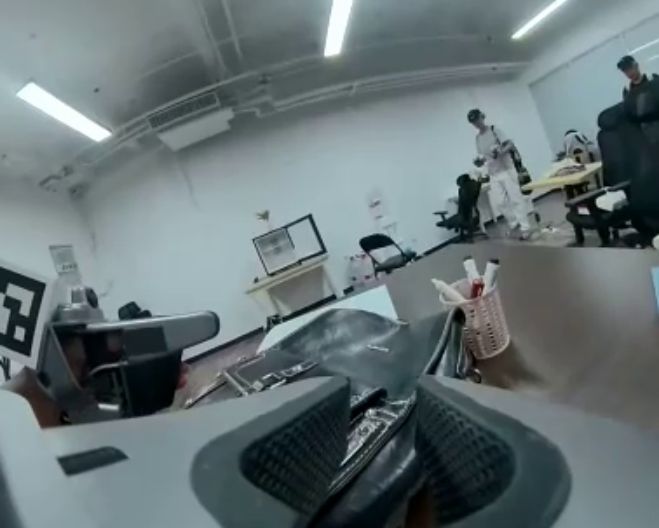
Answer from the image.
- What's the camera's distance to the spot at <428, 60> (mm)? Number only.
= 3386
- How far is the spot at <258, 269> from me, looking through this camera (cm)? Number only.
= 382.3
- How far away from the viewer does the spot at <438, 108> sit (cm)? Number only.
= 377.6
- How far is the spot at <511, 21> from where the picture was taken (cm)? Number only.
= 300.7
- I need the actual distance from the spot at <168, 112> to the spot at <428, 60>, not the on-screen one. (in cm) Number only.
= 388.4
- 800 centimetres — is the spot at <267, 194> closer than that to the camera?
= Yep
